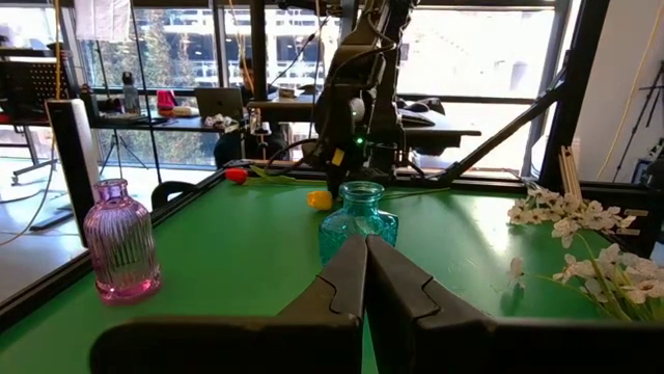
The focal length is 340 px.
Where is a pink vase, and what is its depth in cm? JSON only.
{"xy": [118, 223], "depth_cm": 34.2}
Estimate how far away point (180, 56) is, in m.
3.301
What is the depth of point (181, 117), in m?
2.336
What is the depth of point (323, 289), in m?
0.068
